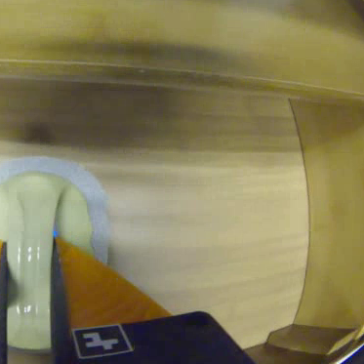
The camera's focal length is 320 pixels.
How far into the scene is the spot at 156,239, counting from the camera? 23.0 cm.
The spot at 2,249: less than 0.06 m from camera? Nope.
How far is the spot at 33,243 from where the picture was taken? 12.4 cm.
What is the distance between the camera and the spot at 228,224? 25.6 cm.
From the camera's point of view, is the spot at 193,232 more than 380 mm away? Nope.
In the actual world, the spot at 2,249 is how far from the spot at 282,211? 23.5 cm.
